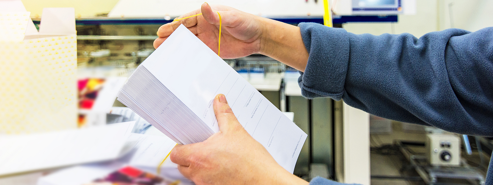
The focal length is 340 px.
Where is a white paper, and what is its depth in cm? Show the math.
Position in the image: (201, 90)
Edges: (145, 60), (302, 145)
Apparent size = √((302 - 145)² + (145 - 60)²) = 179 px
Real size ≈ 24.2 cm
Depth = focal length × real size / apparent size = 340 × 24.2 / 179 = 46.0 cm
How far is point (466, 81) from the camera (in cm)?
52.3
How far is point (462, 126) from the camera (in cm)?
54.5
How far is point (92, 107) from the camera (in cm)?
36.3
